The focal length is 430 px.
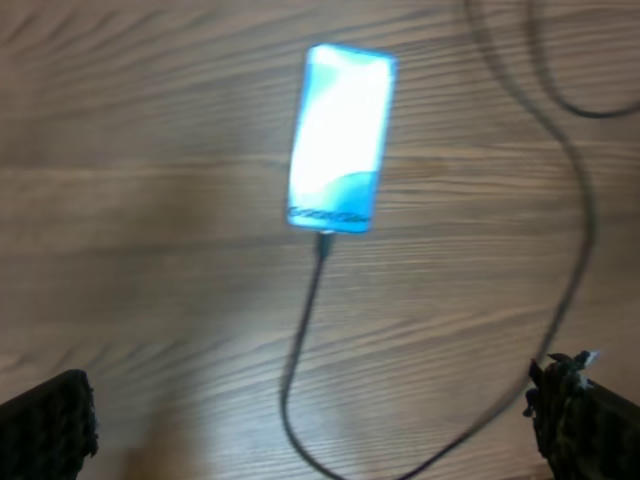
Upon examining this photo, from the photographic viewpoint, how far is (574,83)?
1.373 feet

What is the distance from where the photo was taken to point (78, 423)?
0.09 metres

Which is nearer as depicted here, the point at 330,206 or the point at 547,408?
the point at 547,408

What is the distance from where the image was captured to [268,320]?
405 mm

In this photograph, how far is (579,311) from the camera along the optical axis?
46.0cm

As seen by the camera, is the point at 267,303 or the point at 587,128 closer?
the point at 267,303

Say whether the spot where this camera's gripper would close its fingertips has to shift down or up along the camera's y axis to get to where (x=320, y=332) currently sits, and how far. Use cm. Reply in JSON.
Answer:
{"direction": "down", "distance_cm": 5.5}

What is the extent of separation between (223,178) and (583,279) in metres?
0.38

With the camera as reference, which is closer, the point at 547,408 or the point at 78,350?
the point at 547,408

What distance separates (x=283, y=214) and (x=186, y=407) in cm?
20.5

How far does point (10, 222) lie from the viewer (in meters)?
0.35

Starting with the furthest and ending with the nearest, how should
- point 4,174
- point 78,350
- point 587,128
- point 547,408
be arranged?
point 587,128
point 78,350
point 4,174
point 547,408

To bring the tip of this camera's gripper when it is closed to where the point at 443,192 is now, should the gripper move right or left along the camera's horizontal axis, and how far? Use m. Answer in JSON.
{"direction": "right", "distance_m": 0.121}

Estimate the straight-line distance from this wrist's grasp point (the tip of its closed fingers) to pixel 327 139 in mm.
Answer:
309

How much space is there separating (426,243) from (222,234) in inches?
7.55

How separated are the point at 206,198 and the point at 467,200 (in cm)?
24.4

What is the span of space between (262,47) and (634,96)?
36.2 centimetres

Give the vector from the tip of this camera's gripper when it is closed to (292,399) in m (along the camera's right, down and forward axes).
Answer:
(-0.022, 0.122, 0.327)

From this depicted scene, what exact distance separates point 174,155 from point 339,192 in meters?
0.15

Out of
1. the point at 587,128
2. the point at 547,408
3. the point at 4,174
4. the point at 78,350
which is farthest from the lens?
the point at 587,128

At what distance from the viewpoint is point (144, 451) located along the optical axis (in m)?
0.41

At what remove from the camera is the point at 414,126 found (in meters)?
0.40

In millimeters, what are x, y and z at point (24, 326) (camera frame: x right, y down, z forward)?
(-260, 76, 368)

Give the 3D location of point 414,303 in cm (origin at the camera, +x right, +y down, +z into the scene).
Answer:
(9.1, 6.2, 42.7)

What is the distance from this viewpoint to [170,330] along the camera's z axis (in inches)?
15.37

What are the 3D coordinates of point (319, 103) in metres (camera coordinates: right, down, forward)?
(-0.001, -0.117, 0.373)

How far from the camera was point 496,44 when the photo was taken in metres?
0.40
